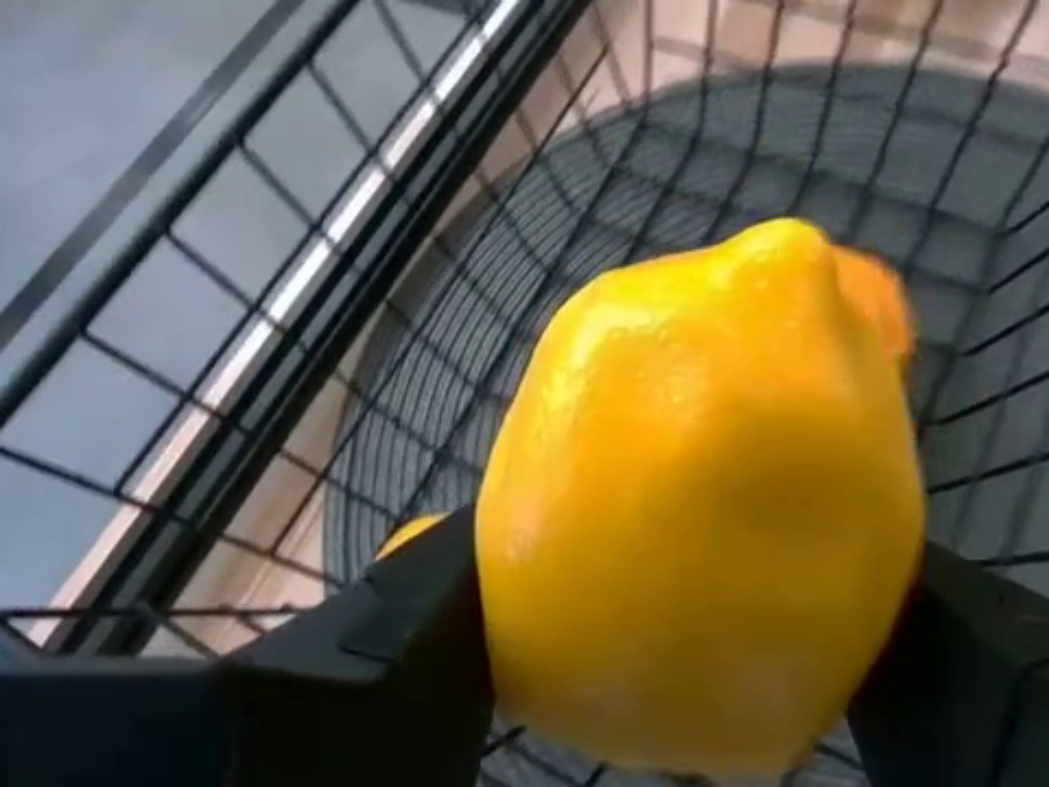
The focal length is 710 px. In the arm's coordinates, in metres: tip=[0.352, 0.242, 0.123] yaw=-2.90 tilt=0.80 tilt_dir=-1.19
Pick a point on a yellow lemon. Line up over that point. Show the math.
Yellow lemon: at (702, 492)
Spot straight below the gripper: (673, 522)
Offset right in the picture ≈ 0.005 m
Offset up in the picture ≈ -0.008 m, after correcting for the viewing angle (in raw pixels, the point is above the landing spot)
Picture right, in the arm's axes = (cos(yaw), sin(yaw)) = (cos(-2.90), sin(-2.90)) = (-0.971, -0.239)
Picture up, in the arm's axes = (-sin(yaw), cos(yaw)) = (0.239, -0.971)
Move = offset right * picture right + offset up * picture up = 0.005 * (-0.971, -0.239) + (-0.008) * (0.239, -0.971) = (-0.007, 0.007) m
Target = tip + move = (0.352, 0.242) + (-0.007, 0.007) = (0.345, 0.249) m
Length of the move = sqrt((-0.007)^2 + 0.007^2) = 0.010 m
Already lined up (within 0.02 m)? 0.010 < 0.02, so yes
